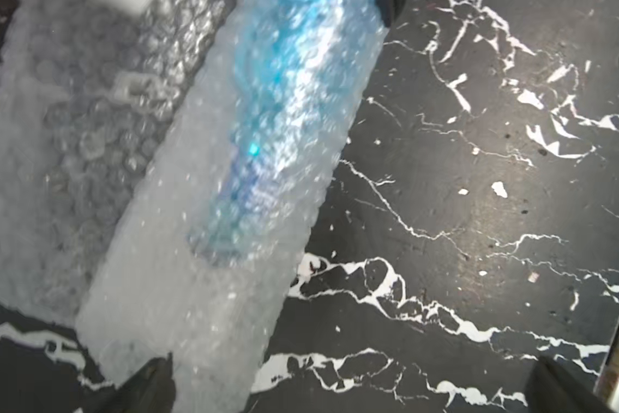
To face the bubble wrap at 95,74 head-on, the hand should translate 14 cm left and 4 cm up.
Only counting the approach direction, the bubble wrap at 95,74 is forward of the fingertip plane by 14 cm.
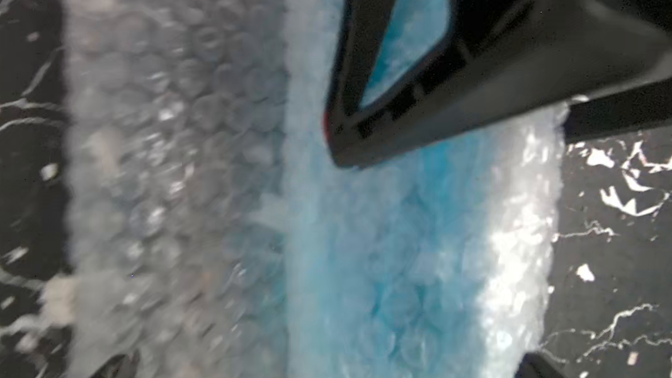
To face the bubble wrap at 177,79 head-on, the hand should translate 5 cm left and 4 cm up.
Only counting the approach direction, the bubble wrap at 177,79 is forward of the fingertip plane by 7 cm.
